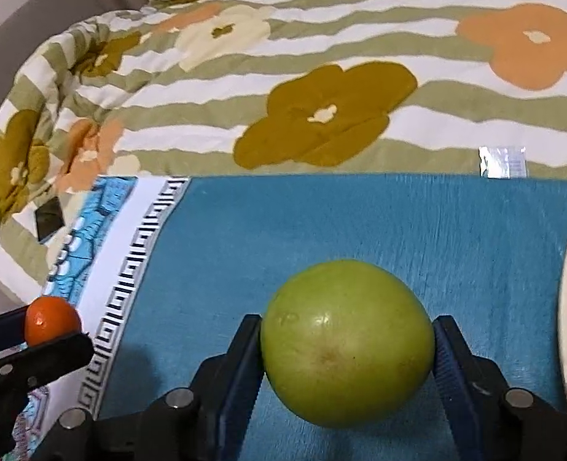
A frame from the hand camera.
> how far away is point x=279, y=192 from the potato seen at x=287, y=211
I don't see a potato.
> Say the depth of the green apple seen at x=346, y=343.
approximately 90 millimeters
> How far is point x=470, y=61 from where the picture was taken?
approximately 505 millimeters
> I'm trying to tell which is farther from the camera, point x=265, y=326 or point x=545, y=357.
point x=545, y=357
